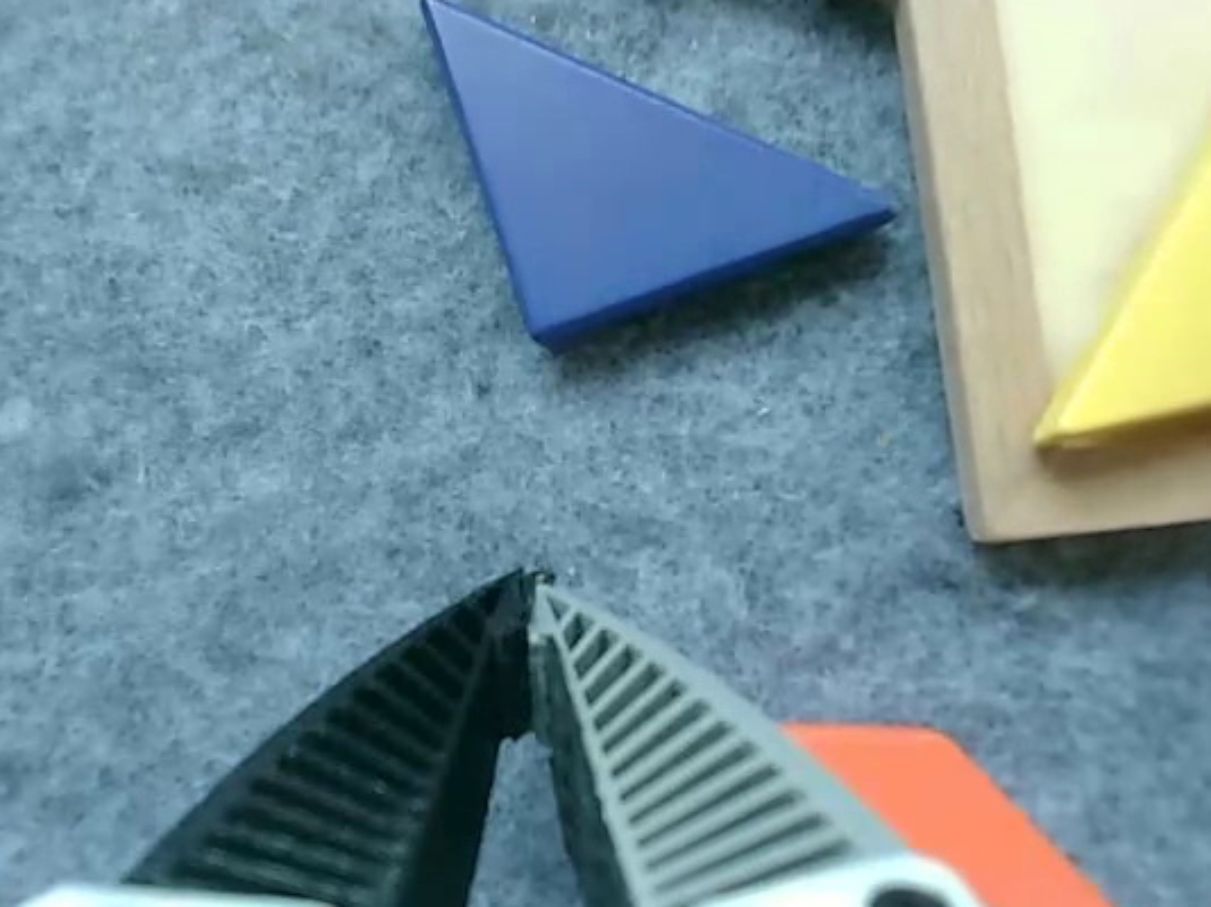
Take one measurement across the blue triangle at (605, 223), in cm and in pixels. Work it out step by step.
True span ≈ 3.3 cm
Endpoints: (551, 348), (661, 97)
Span in the image = √((661 - 551)² + (348 - 97)²) = 274 px
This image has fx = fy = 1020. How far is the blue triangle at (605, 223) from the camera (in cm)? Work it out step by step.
Distance from the camera = focal length · true span / span in the image = 1020 · 3.3 / 274 = 12.3 cm
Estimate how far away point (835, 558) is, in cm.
12.8
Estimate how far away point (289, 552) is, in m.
0.14
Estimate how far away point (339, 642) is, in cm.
13.5
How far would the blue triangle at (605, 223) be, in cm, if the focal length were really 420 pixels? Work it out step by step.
Distance from the camera = focal length · true span / span in the image = 420 · 3.3 / 274 = 5.1 cm
